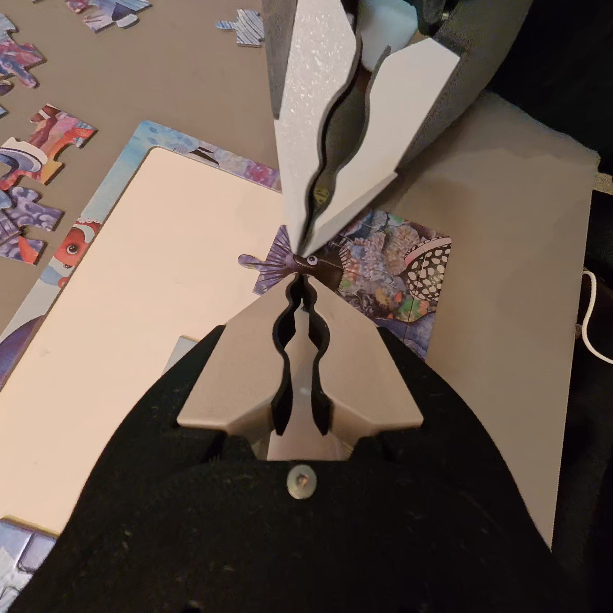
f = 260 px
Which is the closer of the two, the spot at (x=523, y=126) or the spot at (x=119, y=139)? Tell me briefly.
Looks like the spot at (x=119, y=139).
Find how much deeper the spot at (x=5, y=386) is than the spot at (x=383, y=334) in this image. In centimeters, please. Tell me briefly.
Just about 3.2 centimetres.
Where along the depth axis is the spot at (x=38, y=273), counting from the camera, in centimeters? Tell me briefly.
14.0 centimetres.
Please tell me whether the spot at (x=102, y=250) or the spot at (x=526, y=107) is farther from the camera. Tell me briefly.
That would be the spot at (x=526, y=107).
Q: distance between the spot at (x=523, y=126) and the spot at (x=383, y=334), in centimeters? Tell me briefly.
It's about 23.8 centimetres.
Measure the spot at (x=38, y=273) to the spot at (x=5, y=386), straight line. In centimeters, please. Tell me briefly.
Best guess: 5.8 centimetres.
